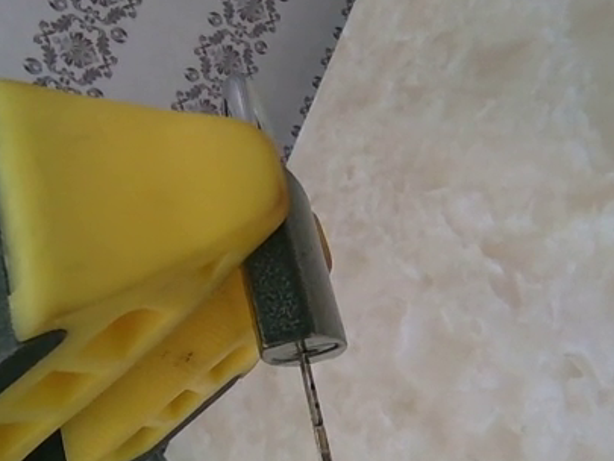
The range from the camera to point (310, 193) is 55.5 centimetres.
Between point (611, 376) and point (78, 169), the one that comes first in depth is point (78, 169).
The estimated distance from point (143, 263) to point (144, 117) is 2.1 centimetres.
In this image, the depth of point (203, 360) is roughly 11.0 centimetres.
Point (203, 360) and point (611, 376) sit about 24.4 centimetres from each other.
